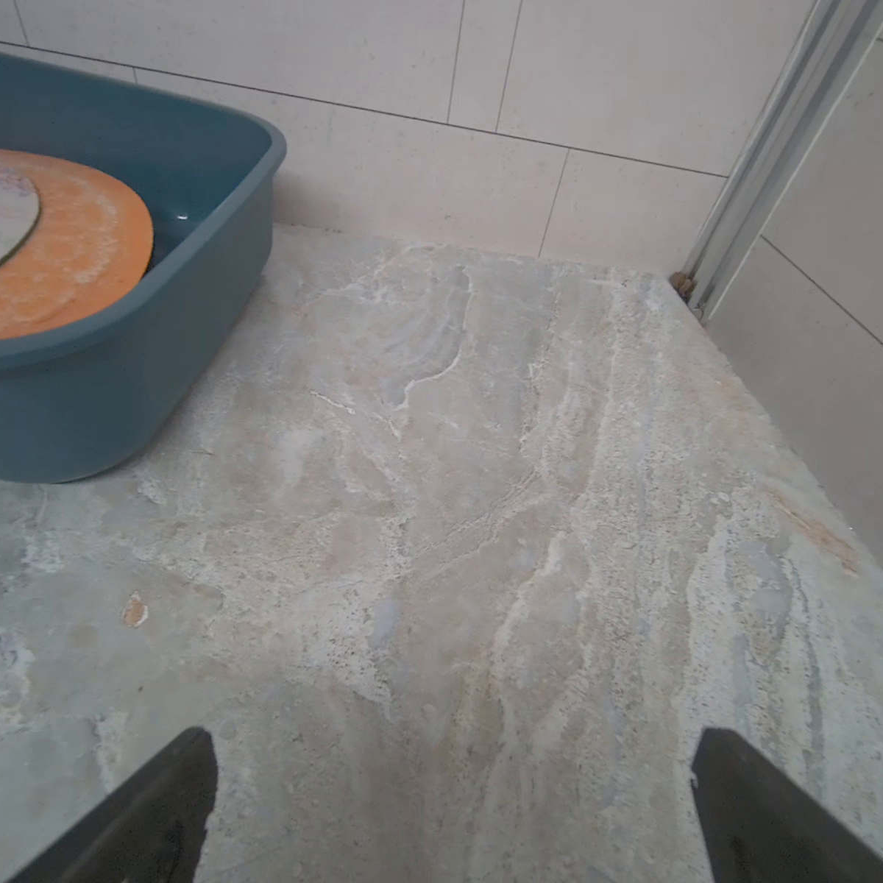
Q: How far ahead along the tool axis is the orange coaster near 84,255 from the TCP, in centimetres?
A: 20.5
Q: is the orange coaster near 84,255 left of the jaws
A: yep
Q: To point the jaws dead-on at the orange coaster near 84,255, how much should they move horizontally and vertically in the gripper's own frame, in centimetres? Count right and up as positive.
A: (-19.2, 6.2)
